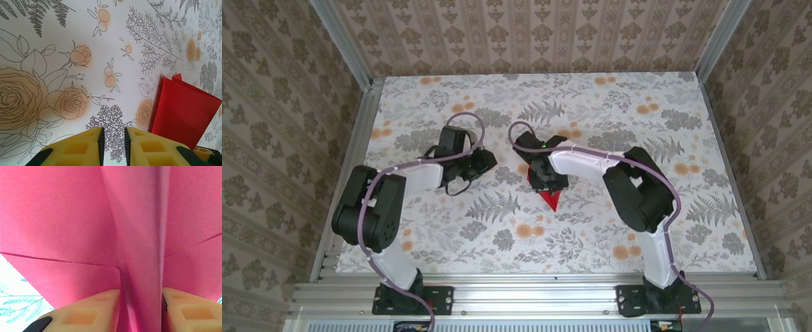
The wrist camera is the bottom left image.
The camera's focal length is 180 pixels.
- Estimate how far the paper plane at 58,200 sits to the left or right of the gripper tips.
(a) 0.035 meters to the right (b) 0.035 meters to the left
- (b)
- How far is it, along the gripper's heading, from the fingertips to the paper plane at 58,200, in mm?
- 5 millimeters
